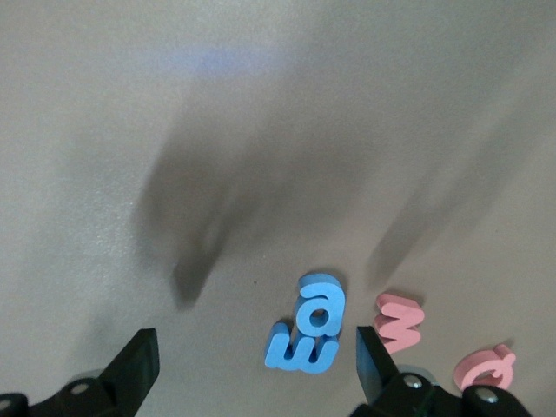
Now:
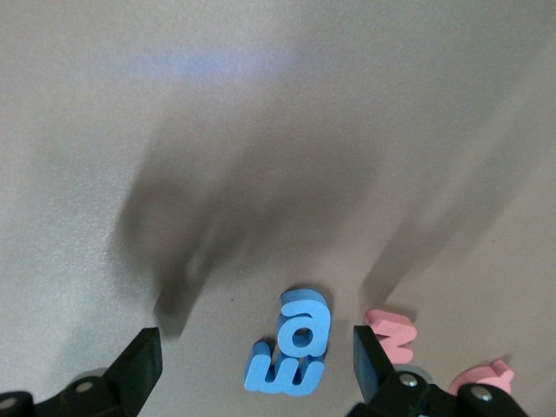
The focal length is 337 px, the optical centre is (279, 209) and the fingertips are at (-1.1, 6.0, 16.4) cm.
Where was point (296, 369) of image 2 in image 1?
[312, 348]
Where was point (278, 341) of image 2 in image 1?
[296, 321]
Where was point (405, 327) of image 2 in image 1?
[413, 310]
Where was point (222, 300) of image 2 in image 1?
[246, 282]
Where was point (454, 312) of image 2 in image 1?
[459, 297]
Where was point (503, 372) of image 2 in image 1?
[505, 355]
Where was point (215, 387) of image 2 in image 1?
[237, 363]
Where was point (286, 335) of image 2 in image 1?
[304, 316]
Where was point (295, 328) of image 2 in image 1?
[313, 309]
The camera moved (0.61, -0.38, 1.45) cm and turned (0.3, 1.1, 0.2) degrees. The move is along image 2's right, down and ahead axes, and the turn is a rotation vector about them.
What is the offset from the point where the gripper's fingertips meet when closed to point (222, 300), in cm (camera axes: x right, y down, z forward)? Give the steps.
Match in image 1: (246, 282)
Lens distortion: small
Without the rotation = (246, 282) rotated by (-0.3, -1.1, -0.2) degrees = (240, 284)
Shift in x = 240 - 222 = 18 px
Pixels from centre = 240 - 279 = -39 px
Depth = (focal length × move right - pixels from centre × move ahead) / shift = (337 × 0.61 - (-39) × 1.45) / 18 = (205.57 - (-56.55)) / 18 = 262.12 / 18 = 14.6 cm
Right of the camera = (x - centre x) × depth / focal length = (222 - 279) × 14.6 / 337 = -2.5 cm
Down from the camera = (y - centre y) × depth / focal length = (300 - 209) × 14.6 / 337 = 3.9 cm
From the fingertips = (right, down, depth) - fingertips = (-2.5, 3.9, 14.6) - (-1.1, 6.0, 16.4) = (-1.4, -2.1, -1.8) cm
Between the fingers? no
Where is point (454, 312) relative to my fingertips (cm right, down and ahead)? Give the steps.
Match in image 1: (459, 297)
Lens distortion: small
Without the rotation = (459, 297) rotated by (-0.3, -1.1, -0.2) degrees = (451, 297)
Shift in y = 297 - 312 = -15 px
Pixels from centre = 297 - 209 = 88 px
Depth = (focal length × move down - pixels from centre × move ahead) / shift = (337 × (-0.38) - 88 × 1.45) / (-15) = (-128.06 - 127.6) / (-15) = -255.66 / (-15) = 17.0 cm
Right of the camera = (x - centre x) × depth / focal length = (454 - 279) × 17.0 / 337 = 8.8 cm
Down from the camera = (y - centre y) × depth / focal length = (312 - 209) × 17.0 / 337 = 5.2 cm
From the fingertips = (right, down, depth) - fingertips = (8.8, 5.2, 17.0) - (-1.1, 6.0, 16.4) = (9.9, -0.8, 0.6) cm
Between the fingers? no
